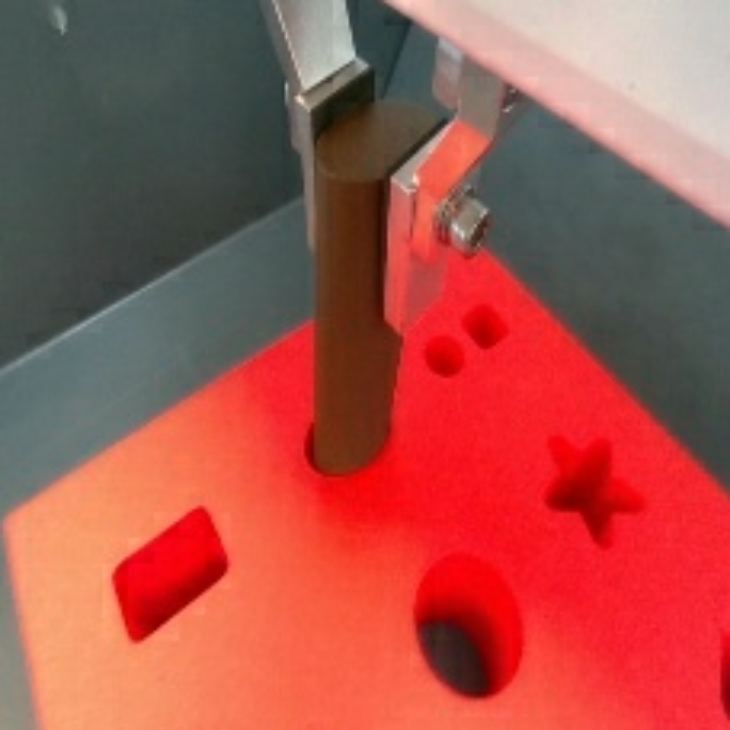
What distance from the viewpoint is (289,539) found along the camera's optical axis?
176mm

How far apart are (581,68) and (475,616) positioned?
0.159m

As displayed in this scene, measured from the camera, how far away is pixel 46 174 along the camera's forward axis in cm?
25.3

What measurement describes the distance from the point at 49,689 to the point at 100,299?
187mm

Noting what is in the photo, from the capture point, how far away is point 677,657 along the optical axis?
0.533ft

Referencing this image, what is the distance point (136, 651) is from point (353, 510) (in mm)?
79

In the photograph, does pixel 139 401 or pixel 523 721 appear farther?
pixel 139 401

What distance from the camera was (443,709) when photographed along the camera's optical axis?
0.496ft

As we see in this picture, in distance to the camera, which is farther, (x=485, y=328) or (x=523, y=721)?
(x=485, y=328)

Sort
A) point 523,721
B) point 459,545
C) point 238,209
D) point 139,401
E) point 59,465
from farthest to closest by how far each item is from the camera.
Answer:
point 238,209 → point 139,401 → point 59,465 → point 459,545 → point 523,721

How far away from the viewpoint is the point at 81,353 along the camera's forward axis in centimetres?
27.7

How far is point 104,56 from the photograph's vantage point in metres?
0.253

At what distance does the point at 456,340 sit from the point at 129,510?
143mm

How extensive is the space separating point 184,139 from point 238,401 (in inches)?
6.06

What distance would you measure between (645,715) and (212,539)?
15.1cm

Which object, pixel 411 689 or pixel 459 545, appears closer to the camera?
pixel 411 689

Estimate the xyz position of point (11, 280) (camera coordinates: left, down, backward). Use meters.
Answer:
(0.189, -0.034, -0.258)

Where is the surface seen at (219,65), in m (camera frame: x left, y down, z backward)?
(0.086, -0.133, -0.290)

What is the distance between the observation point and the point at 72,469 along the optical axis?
0.240m

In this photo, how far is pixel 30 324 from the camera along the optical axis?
0.271 m

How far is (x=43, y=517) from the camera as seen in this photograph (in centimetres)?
17.6

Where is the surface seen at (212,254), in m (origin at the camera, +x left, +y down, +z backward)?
(0.099, -0.054, -0.323)

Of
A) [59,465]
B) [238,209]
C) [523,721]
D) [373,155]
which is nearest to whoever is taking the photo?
[373,155]
